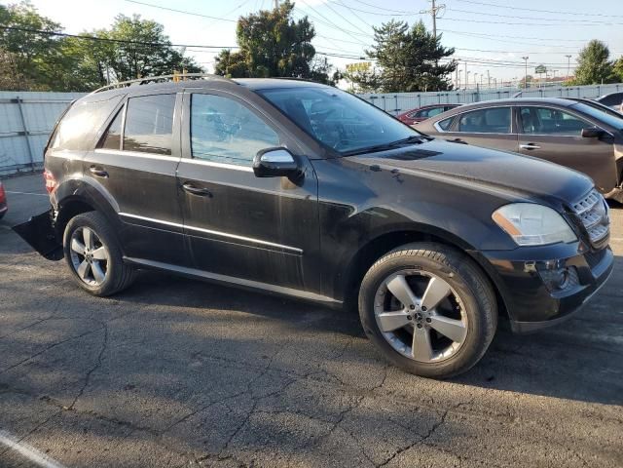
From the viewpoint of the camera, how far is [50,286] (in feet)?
16.8

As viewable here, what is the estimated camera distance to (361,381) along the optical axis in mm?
3088

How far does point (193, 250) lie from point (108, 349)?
90 centimetres

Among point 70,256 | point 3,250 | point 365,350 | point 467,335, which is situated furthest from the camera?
point 3,250

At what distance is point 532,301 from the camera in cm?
276

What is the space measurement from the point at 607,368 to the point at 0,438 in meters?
3.37

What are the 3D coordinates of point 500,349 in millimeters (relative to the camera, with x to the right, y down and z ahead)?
(1216, 741, 3381)

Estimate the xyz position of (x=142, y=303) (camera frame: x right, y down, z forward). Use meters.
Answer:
(-1.46, 0.60, 4.54)

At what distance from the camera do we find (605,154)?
6566 mm

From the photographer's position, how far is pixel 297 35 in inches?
1703

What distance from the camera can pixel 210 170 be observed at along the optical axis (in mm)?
3709

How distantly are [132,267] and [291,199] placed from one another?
1.86 metres

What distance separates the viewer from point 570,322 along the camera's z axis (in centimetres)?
370

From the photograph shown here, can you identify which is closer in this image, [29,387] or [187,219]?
[29,387]

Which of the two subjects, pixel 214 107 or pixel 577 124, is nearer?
pixel 214 107

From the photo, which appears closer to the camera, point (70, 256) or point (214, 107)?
point (214, 107)

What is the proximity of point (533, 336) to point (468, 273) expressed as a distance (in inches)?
41.4

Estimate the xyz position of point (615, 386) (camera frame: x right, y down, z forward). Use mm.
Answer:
(1665, 834, 2881)

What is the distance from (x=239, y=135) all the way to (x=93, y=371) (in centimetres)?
183

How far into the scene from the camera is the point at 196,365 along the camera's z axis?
3.39 m

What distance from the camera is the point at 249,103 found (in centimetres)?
362

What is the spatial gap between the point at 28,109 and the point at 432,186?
17391 millimetres

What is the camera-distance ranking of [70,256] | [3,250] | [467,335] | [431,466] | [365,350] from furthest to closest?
[3,250] > [70,256] > [365,350] > [467,335] > [431,466]
